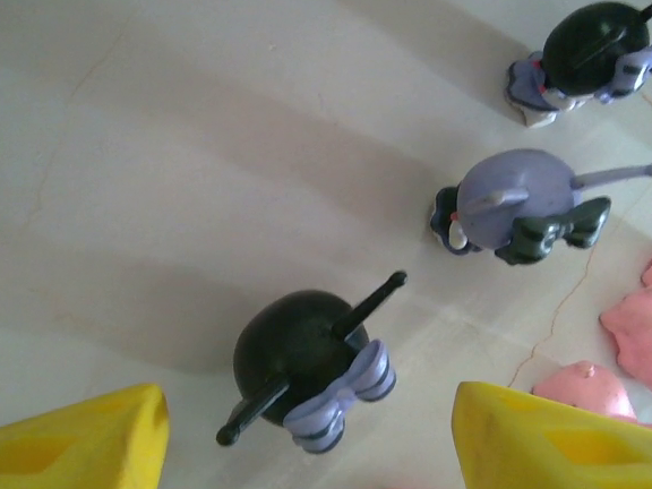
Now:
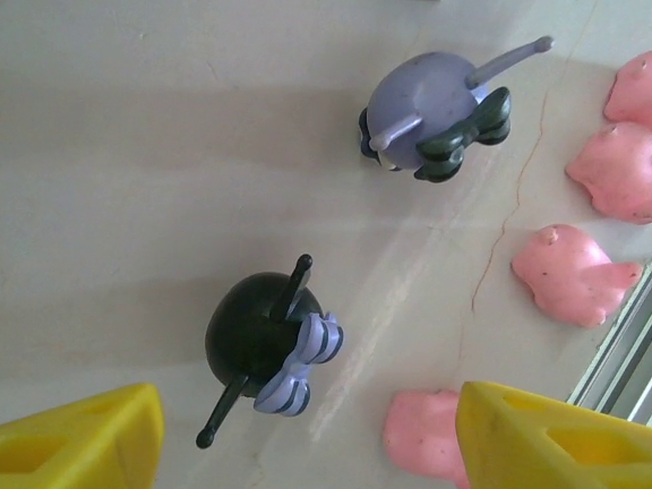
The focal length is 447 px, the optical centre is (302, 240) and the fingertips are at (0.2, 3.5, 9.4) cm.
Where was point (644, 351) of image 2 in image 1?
out of view
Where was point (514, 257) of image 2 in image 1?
[537, 383]
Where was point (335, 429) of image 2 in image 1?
out of view
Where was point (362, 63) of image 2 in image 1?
[451, 151]
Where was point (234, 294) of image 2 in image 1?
[282, 305]
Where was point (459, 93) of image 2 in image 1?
[562, 188]
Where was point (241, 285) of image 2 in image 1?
[291, 298]
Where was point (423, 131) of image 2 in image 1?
[523, 210]
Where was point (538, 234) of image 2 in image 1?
[572, 366]
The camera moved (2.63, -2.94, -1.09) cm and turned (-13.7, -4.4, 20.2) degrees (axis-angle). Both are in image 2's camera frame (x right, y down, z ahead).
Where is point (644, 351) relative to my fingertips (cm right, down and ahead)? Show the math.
Same point in image 1: out of view, so can't triangulate
Estimated depth ≈ 19.8 cm
Right of the camera ≈ 15.4 cm
Down from the camera ≈ 5.0 cm
Offset = (right, down, depth) − fingertips = (15.4, 5.0, 19.8) − (0.2, 3.5, 9.4) = (15.2, 1.5, 10.4) cm
If I closed now, would that point be between the fingertips? no
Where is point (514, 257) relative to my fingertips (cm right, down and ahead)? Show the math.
Same point in image 1: (537, 383)
Lens distortion: small
With the camera's turn undone = (537, 383) rotated by (13.7, 4.4, -20.2) degrees = (593, 181)
Shift in x = 593 − 514 = 79 px
Pixels from centre = 593 − 302 = 291 px
Depth = (focal length × move right − pixels from centre × move ahead) / shift = (447 × 2.63 − 291 × (-1.09)) / 79 = (1175.61 − (-317.19)) / 79 = 1492.8 / 79 = 18.9 cm
Right of the camera = (x − centre x) × depth / focal length = (514 − 302) × 18.9 / 447 = 9.0 cm
Down from the camera = (y − centre y) × depth / focal length = (257 − 240) × 18.9 / 447 = 0.7 cm
Offset = (right, down, depth) − fingertips = (9.0, 0.7, 18.9) − (0.2, 3.5, 9.4) = (8.8, -2.8, 9.5) cm
If I closed now, would that point be between the fingertips? no
